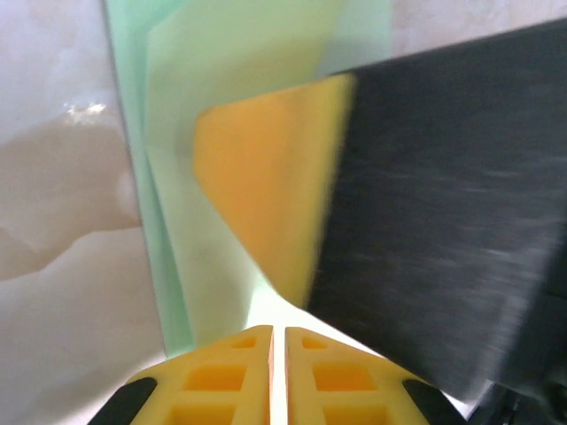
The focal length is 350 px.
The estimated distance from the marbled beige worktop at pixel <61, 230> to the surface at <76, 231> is 3 mm.
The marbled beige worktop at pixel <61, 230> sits 71 mm from the camera.
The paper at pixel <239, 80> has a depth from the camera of 88 mm.
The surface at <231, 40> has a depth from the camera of 84 mm.
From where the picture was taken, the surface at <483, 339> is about 43 mm away.
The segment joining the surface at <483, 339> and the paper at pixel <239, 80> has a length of 76 mm.
